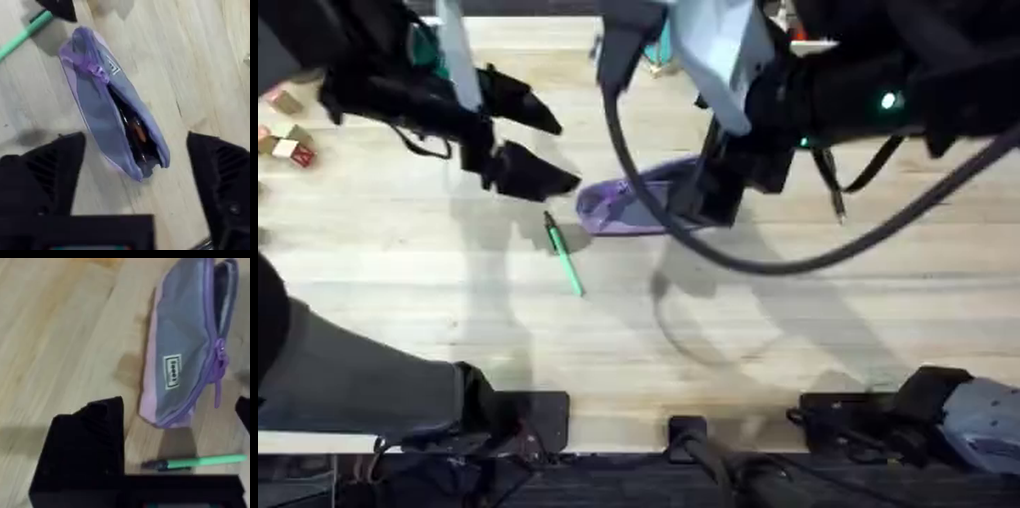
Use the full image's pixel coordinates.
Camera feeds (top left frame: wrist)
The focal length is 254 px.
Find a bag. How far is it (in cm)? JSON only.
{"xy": [111, 112], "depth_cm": 30.4}
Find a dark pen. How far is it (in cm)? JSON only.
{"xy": [134, 132], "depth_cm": 37.3}
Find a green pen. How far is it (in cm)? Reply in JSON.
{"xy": [21, 40], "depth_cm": 35.4}
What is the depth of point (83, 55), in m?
0.304
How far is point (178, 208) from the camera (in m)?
0.434
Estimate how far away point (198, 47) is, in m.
0.443
